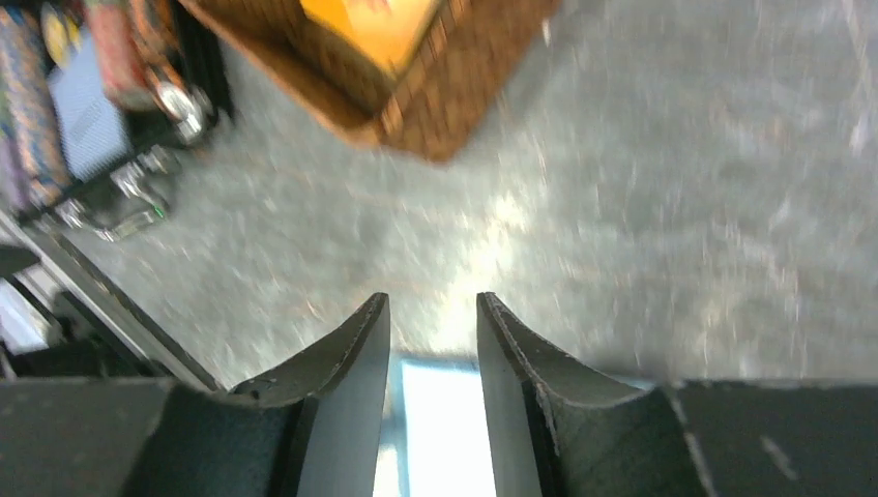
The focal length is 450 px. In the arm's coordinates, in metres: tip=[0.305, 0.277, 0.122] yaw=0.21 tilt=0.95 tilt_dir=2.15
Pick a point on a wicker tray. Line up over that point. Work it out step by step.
Wicker tray: pixel (415, 114)
Where the gripper would land: (523, 276)
Offset right in the picture ~ -0.029 m
Offset up in the picture ~ 0.076 m
Picture right, in the arm's axes = (cos(yaw), sin(yaw)) = (cos(0.21), sin(0.21)) = (0.978, 0.208)
Picture up, in the arm's axes = (-sin(yaw), cos(yaw)) = (-0.208, 0.978)
Move = offset right * picture right + offset up * picture up = -0.029 * (0.978, 0.208) + 0.076 * (-0.208, 0.978) = (-0.044, 0.068) m
Goal = tip + move = (0.305, 0.277) + (-0.044, 0.068) = (0.261, 0.345) m
Length of the move = sqrt((-0.044)**2 + 0.068**2) = 0.081 m
Lined up before the move (within 0.02 m)? 0.081 >= 0.02, so no
